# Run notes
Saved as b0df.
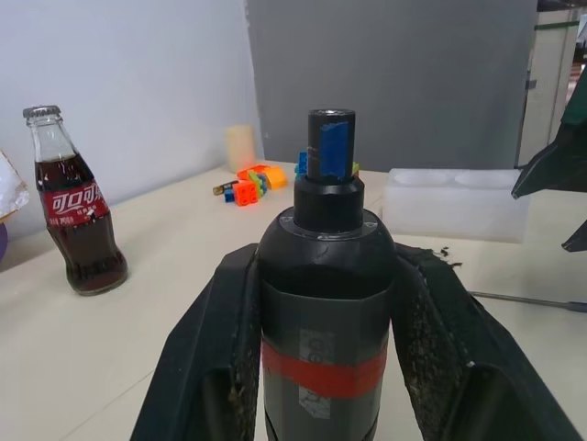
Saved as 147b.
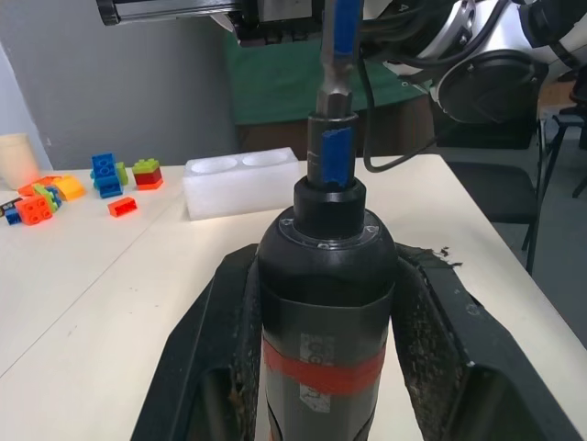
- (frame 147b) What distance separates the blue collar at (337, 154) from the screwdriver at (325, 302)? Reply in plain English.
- A string stretched from the blue collar at (337, 154) to the screwdriver at (325, 302) would measure 2.9 centimeters.
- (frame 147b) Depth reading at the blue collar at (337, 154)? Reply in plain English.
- Relative to the camera, the blue collar at (337, 154) sits at a depth of 7.0 centimeters.
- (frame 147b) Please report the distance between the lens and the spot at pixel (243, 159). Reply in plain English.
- Relative to the camera, the spot at pixel (243, 159) sits at a depth of 48.4 centimeters.
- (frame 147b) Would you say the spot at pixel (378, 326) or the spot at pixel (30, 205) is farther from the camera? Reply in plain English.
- Between the spot at pixel (378, 326) and the spot at pixel (30, 205), the more distant from the lens is the spot at pixel (30, 205).
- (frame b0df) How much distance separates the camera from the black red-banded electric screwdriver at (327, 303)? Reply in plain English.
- Looking through the camera, the black red-banded electric screwdriver at (327, 303) is about 7.5 centimeters away.
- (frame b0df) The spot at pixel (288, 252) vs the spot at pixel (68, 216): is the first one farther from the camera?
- No.
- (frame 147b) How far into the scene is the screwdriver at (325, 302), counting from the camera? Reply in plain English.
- The z-distance from the camera to the screwdriver at (325, 302) is 7.2 centimeters.
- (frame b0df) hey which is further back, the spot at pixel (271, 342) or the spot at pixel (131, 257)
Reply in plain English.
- When the spot at pixel (271, 342) and the spot at pixel (131, 257) are compared by camera distance, the farther is the spot at pixel (131, 257).
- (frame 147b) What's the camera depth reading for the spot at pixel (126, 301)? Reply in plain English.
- From the lens, the spot at pixel (126, 301) is about 31.5 centimeters away.
